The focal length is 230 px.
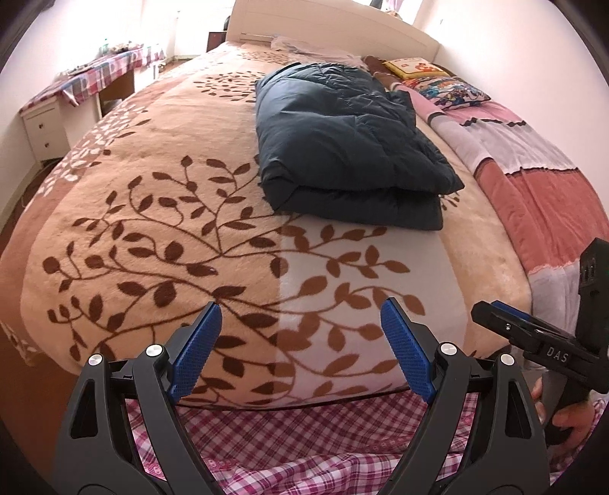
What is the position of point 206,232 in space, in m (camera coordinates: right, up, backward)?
(-0.101, 0.012, -0.230)

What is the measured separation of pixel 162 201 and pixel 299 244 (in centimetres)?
17.4

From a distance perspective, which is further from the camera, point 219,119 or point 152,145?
point 219,119

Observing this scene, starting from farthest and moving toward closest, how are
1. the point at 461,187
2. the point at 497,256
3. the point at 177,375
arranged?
1. the point at 497,256
2. the point at 461,187
3. the point at 177,375

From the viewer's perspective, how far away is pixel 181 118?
1.195 feet

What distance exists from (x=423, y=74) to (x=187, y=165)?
1520mm

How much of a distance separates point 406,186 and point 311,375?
0.228 metres

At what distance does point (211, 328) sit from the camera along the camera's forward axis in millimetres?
102

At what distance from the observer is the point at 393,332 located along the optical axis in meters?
0.099

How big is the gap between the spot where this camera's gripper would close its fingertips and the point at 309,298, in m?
0.088

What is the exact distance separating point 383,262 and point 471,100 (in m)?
1.168

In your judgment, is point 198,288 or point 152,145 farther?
point 152,145

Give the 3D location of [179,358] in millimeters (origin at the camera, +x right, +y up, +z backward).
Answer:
(-45, -42, -69)

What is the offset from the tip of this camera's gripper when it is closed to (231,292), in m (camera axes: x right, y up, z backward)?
(-0.064, -0.009, -0.070)

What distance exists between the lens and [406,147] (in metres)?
0.233

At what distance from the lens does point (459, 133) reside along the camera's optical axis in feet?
2.041

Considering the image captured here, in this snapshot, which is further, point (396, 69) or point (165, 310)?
point (396, 69)

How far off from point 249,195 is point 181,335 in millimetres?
221

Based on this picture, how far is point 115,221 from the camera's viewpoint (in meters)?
0.207

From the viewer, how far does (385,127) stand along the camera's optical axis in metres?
0.236

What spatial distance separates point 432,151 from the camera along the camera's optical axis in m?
0.263

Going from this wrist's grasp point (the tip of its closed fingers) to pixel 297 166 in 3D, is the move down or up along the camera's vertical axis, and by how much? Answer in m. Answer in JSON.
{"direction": "up", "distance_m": 0.110}

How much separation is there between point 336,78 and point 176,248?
0.311m

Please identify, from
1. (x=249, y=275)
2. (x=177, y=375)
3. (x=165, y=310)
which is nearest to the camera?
(x=177, y=375)

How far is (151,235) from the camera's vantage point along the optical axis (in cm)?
21.0

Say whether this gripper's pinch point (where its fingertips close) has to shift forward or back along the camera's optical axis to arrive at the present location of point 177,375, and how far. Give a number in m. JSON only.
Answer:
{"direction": "back", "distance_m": 0.067}

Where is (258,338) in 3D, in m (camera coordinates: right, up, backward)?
(-0.038, -0.082, -0.189)
